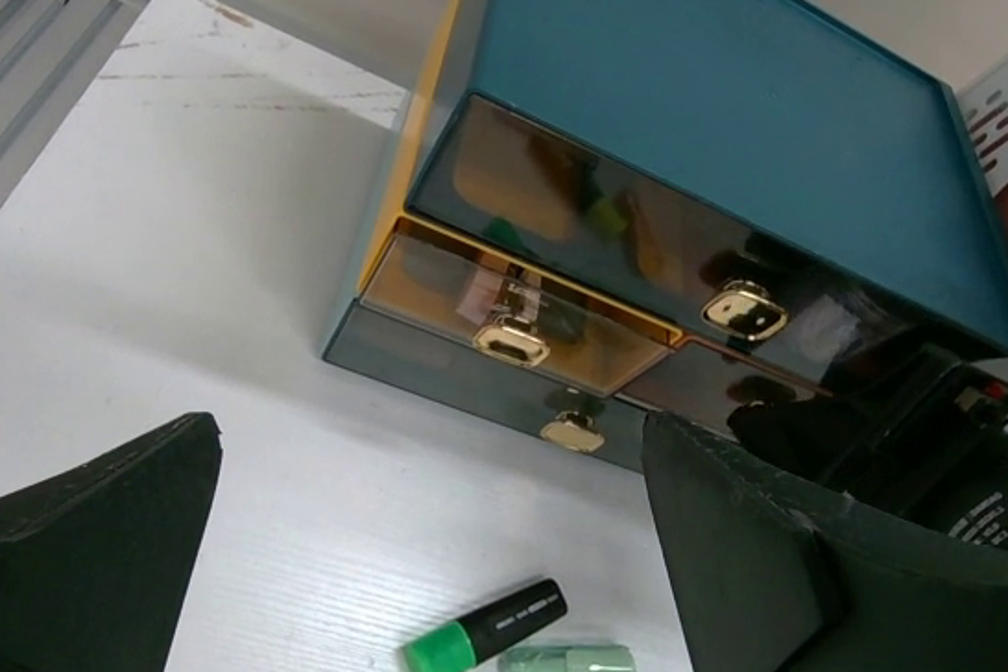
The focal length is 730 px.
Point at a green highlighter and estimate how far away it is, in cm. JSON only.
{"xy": [499, 624], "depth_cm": 40.6}
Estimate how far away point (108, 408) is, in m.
0.390
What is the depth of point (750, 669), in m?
0.097
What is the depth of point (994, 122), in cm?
44.5
